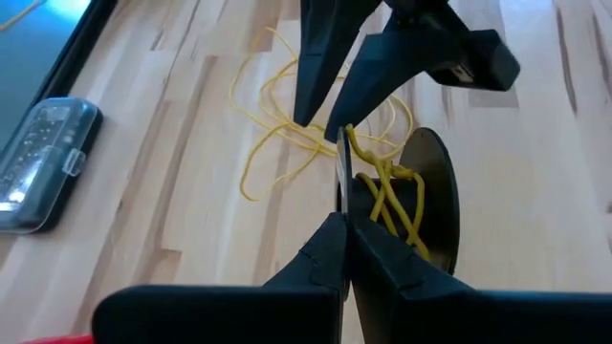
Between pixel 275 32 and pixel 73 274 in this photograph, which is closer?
pixel 73 274

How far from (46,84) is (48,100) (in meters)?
0.06

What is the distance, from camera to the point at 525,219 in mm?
263

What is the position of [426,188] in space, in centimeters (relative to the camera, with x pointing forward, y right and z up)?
(13.1, 5.0, -0.6)

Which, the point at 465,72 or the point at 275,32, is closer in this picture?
the point at 465,72

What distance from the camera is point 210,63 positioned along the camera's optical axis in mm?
404

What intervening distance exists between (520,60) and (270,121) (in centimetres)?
28.2

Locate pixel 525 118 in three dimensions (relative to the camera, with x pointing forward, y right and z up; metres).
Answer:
(0.302, 0.213, 0.056)

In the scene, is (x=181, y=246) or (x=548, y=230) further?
(x=181, y=246)

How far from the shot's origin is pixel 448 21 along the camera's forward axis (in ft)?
0.54

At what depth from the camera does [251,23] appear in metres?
0.43

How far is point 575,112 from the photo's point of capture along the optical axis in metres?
0.30

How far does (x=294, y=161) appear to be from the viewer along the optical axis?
321mm

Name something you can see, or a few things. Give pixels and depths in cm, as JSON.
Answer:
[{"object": "table", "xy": [215, 229], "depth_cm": 30.3}]

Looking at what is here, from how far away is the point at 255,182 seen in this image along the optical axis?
31.8 centimetres

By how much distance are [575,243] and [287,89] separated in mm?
311

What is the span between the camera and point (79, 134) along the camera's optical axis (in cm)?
35.6

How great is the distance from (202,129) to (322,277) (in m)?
0.33
